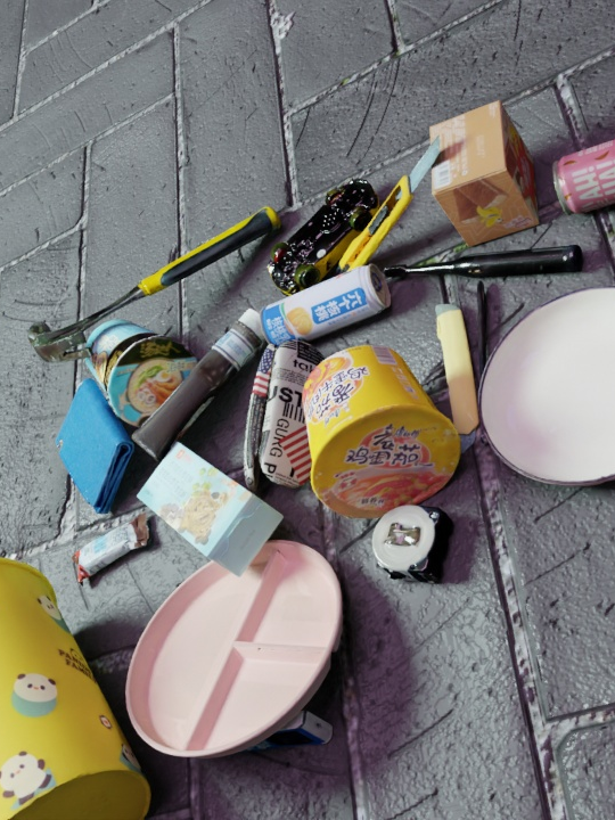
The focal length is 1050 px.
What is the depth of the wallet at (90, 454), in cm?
119.9
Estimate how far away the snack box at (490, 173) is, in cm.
104.8
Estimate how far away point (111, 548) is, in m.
1.132
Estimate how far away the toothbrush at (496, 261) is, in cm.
104.9
